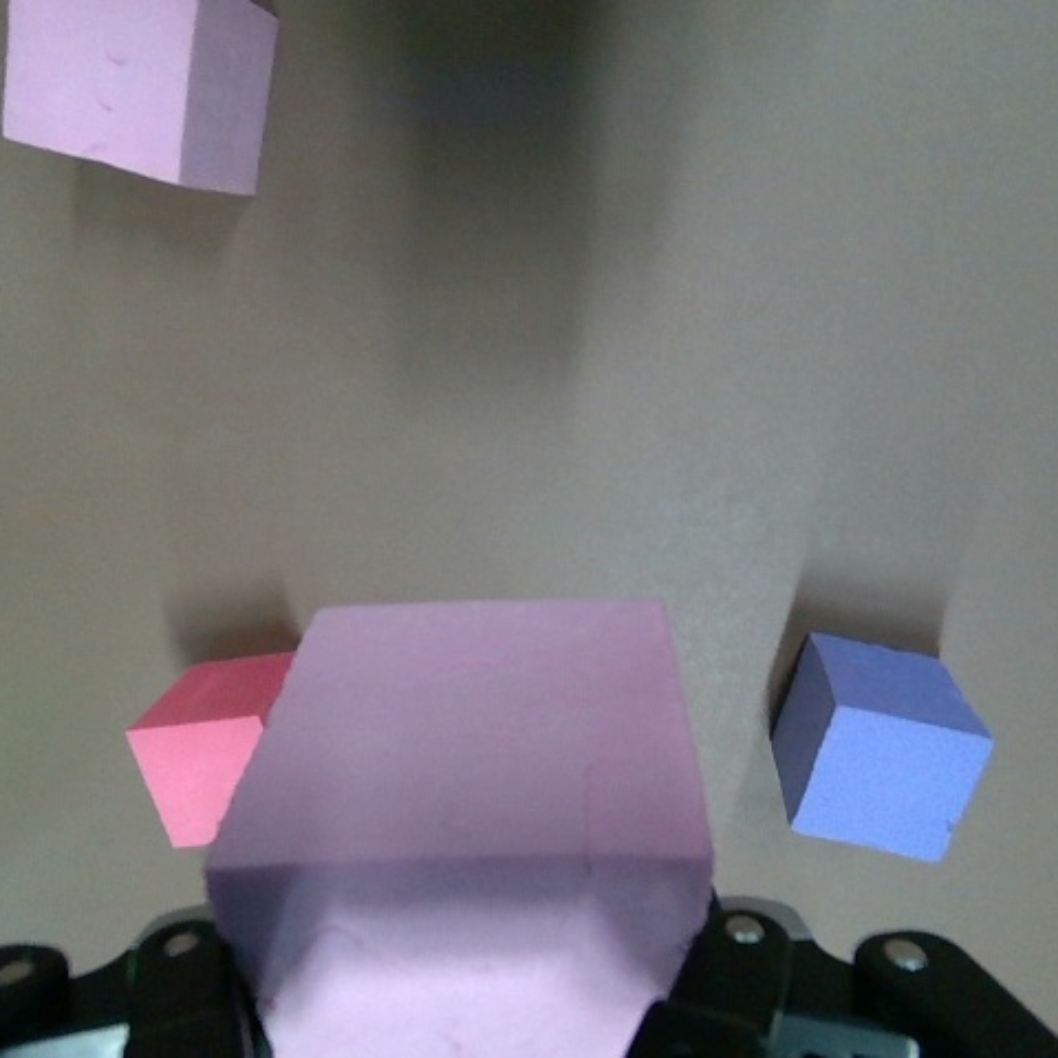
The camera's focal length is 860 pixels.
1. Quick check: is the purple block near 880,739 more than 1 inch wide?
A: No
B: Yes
B
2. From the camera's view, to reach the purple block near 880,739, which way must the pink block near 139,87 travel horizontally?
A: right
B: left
A
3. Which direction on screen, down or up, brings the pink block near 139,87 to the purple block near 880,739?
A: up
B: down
B
